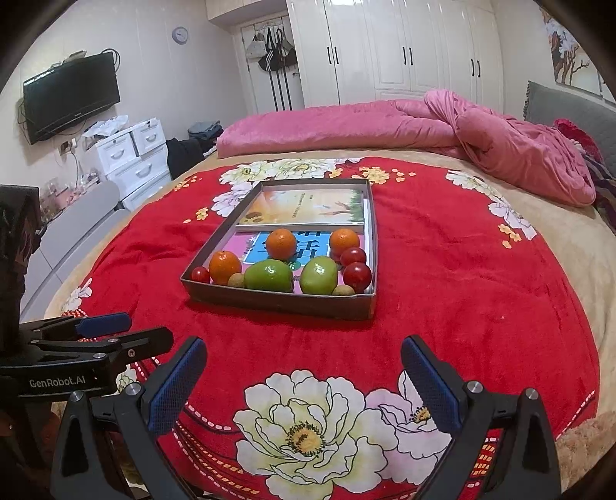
**Question:** Relative to the camera, is the spot at (x=194, y=272) farther off than the spot at (x=426, y=115)? (yes/no)
**Answer:** no

**Question:** Tell me if the spot at (x=206, y=89) is nearer to the camera than 4 m. (yes/no)
**Answer:** yes

**Question:** hey which is further back, the spot at (x=495, y=217) or the spot at (x=280, y=153)
**Answer:** the spot at (x=280, y=153)

**Question:** Say the depth of the spot at (x=188, y=289).
**Answer:** 0.264 m

**Question:** For the log: distance between the spot at (x=280, y=153) and the spot at (x=426, y=115)?
**Answer:** 0.703 m

**Question:** Is the spot at (x=338, y=421) more than 0.07 m from where the picture was taken? (yes/no)
**Answer:** yes

